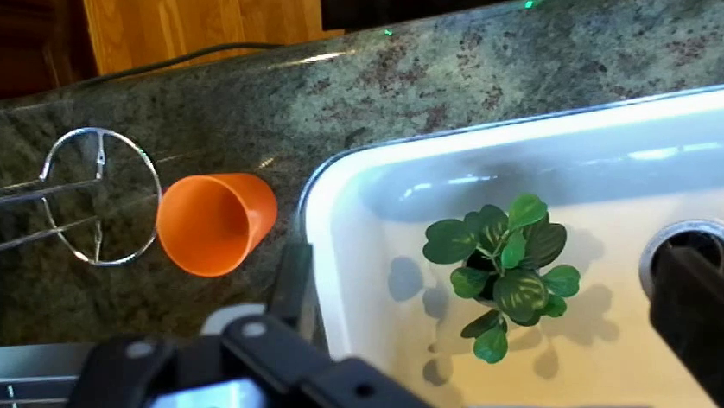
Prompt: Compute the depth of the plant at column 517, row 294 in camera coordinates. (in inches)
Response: 23.1 inches

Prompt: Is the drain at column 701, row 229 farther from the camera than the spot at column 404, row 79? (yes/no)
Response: yes

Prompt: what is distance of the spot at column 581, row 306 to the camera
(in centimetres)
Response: 72.2 centimetres

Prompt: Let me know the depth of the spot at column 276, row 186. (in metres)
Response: 0.539 metres

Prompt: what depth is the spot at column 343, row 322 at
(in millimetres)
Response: 586 millimetres

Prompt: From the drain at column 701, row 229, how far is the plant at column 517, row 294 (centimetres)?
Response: 24.5 centimetres

